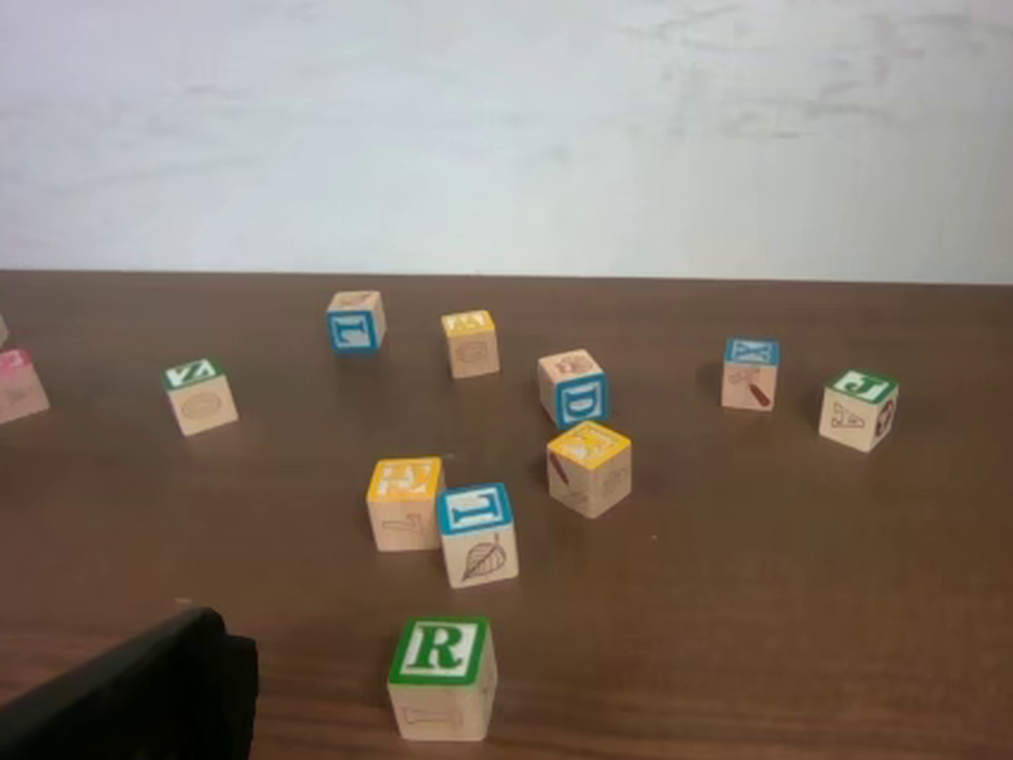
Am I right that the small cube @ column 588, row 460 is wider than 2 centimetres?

yes

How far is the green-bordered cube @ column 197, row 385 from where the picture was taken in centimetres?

43.4

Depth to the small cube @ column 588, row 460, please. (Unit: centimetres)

36.2

